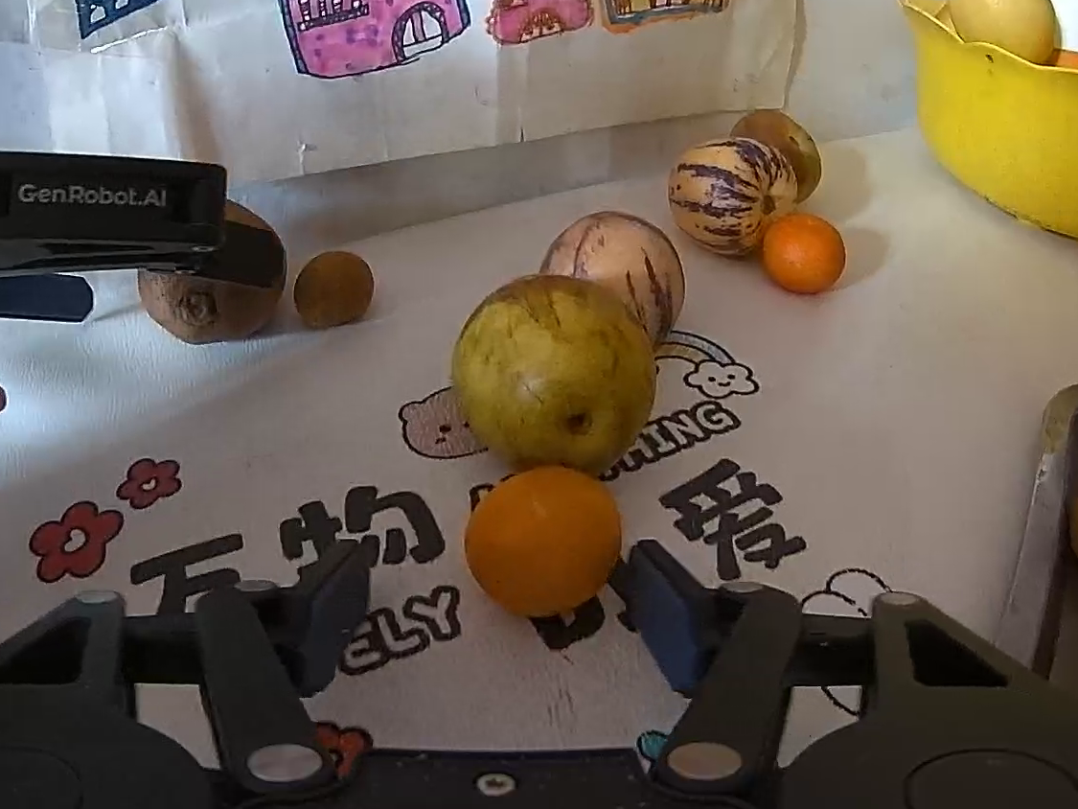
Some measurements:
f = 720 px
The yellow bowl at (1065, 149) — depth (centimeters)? That's 25.1 cm.
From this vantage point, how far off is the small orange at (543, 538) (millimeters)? I'd estimate 150 mm.
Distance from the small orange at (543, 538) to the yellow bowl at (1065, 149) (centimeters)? My estimate is 32.0 cm.
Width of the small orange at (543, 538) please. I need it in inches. Best guess: 1.4 in.
